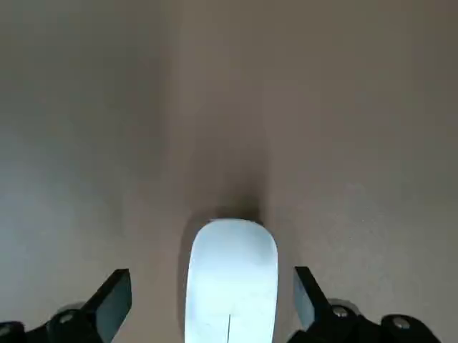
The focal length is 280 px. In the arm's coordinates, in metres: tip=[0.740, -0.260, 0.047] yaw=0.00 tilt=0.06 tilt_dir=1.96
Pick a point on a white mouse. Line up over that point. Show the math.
White mouse: pixel (232, 273)
Spot straight below the gripper: (217, 256)
Error right in the picture ~ 0.010 m
Error up in the picture ~ -0.011 m
Picture right, in the arm's axes = (cos(yaw), sin(yaw)) = (cos(0.00), sin(0.00)) = (1.000, 0.000)
Picture up, in the arm's axes = (-sin(yaw), cos(yaw)) = (0.000, 1.000)
Move = error right * picture right + error up * picture up = 0.010 * (1.000, 0.000) + (-0.011) * (0.000, 1.000) = (0.010, -0.011) m
New position = tip + move = (0.740, -0.260) + (0.010, -0.011) = (0.750, -0.271) m
Length of the move = sqrt(0.010**2 + (-0.011)**2) = 0.015 m
Already lined up (within 0.02 m)? 0.015 < 0.02, so yes
